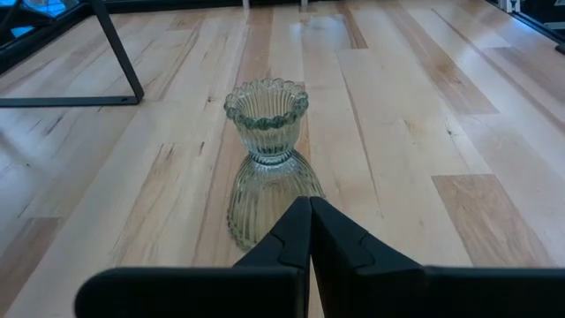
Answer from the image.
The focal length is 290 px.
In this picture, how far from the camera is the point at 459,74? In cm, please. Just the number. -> 33
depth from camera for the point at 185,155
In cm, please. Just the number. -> 25
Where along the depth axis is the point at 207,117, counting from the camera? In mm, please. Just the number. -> 291
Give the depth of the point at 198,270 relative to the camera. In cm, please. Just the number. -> 4
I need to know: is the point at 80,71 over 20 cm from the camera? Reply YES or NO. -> YES
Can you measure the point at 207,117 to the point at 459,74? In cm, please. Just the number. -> 29
